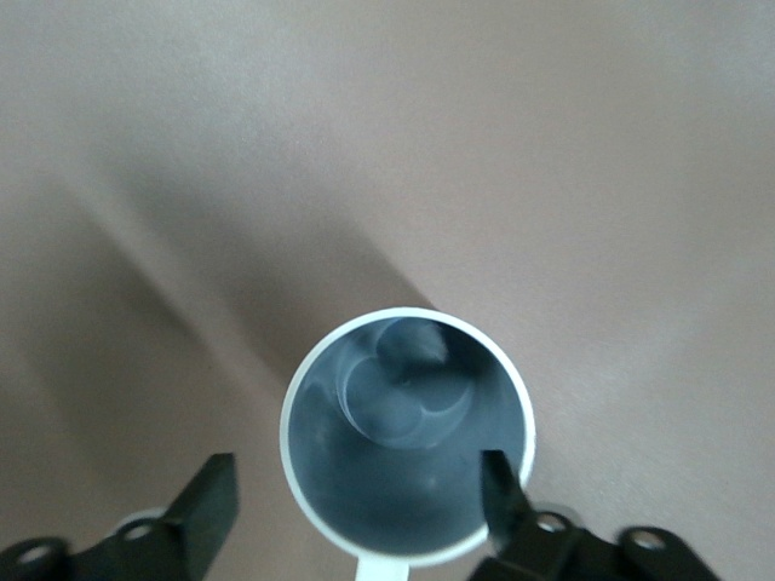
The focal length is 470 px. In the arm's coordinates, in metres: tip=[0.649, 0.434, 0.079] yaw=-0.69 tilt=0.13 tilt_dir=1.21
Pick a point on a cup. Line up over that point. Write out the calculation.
Cup: at (396, 402)
Where the gripper would land: (374, 411)
Error right in the image ≈ 0.012 m
Error up in the image ≈ 0.005 m
Image right, in the arm's axes = (cos(yaw), sin(yaw)) = (cos(-0.69), sin(-0.69)) = (0.771, -0.637)
Image up, in the arm's axes = (-sin(yaw), cos(yaw)) = (0.637, 0.771)
Move = error right × image right + error up × image up = 0.012 × (0.771, -0.637) + 0.005 × (0.637, 0.771) = (0.012, -0.004) m
Target = tip + move = (0.649, 0.434) + (0.012, -0.004) = (0.661, 0.430) m
Length of the move = √(0.012² + (-0.004)²) = 0.013 m
Lined up before the move (within 0.02 m)? 0.013 < 0.02, so yes
